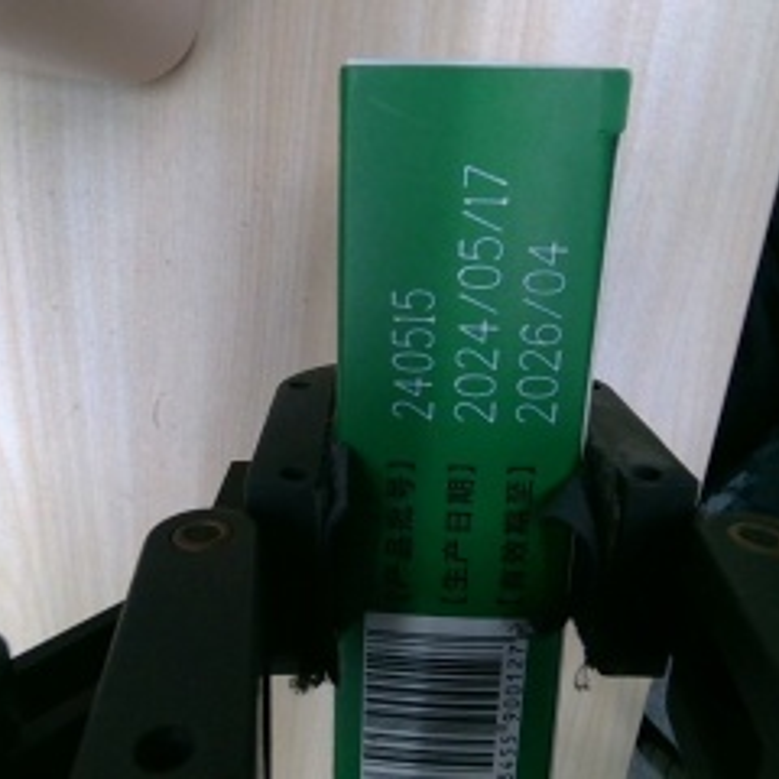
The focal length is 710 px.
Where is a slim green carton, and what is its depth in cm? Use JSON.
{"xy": [478, 141], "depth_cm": 7.5}
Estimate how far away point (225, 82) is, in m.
0.199
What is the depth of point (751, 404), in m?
0.264
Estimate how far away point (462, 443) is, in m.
0.084
